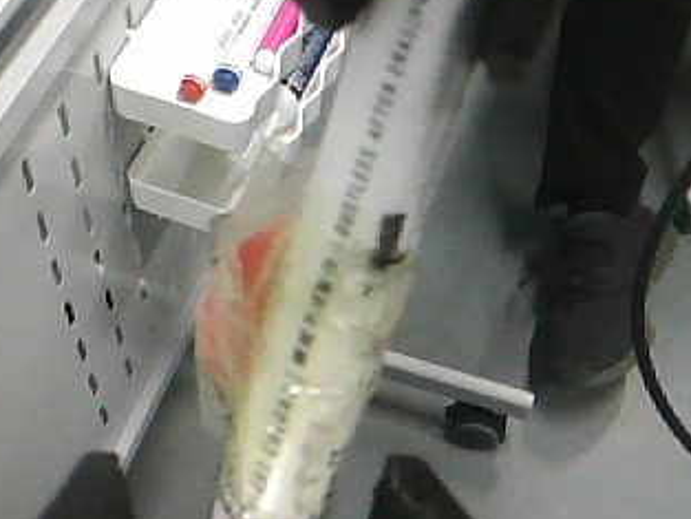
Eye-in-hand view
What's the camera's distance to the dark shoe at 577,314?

1.22 m

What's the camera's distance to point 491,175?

1.46 m

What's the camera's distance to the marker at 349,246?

0.13 m

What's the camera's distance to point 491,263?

1.37 m

